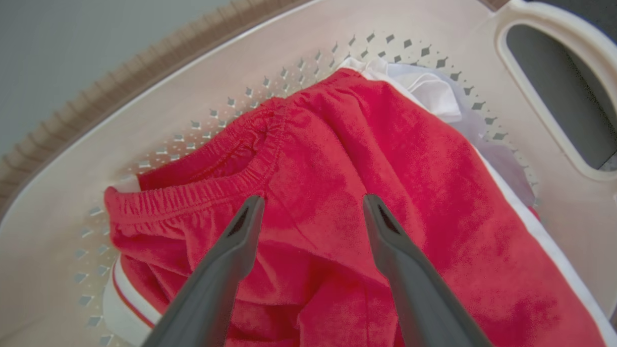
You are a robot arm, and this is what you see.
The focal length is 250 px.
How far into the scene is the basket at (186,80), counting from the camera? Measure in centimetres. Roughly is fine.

14 cm from the camera.

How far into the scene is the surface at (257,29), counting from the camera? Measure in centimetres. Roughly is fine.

15 cm from the camera.

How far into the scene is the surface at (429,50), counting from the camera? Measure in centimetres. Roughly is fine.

17 cm from the camera.

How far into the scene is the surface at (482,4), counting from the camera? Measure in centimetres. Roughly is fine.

13 cm from the camera.

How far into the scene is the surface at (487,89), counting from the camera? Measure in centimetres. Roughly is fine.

15 cm from the camera.

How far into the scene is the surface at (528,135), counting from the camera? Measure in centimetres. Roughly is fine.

15 cm from the camera.

